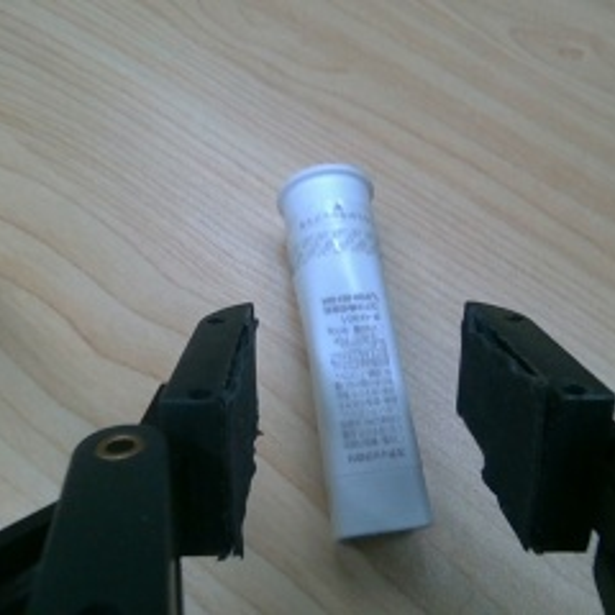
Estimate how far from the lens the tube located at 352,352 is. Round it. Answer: 5 inches
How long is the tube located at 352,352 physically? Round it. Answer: 3 inches
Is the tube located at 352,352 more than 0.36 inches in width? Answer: yep
